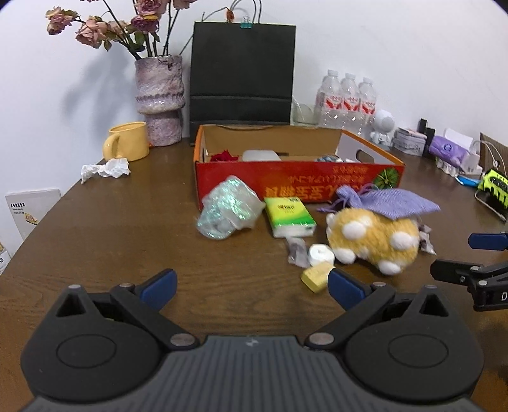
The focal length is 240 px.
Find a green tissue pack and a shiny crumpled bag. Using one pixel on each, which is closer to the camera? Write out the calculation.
Green tissue pack: at (289, 215), depth ~ 28.1 cm
Shiny crumpled bag: at (227, 209), depth ~ 24.4 cm
Comparison: 24.4 < 28.1
Closer to the camera: shiny crumpled bag
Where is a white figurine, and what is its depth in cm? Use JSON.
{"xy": [383, 125], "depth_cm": 65.3}
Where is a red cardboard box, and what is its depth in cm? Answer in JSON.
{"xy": [295, 180], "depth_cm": 31.2}
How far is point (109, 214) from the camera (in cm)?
30.6
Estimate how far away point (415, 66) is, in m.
0.595
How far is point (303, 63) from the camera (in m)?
0.600
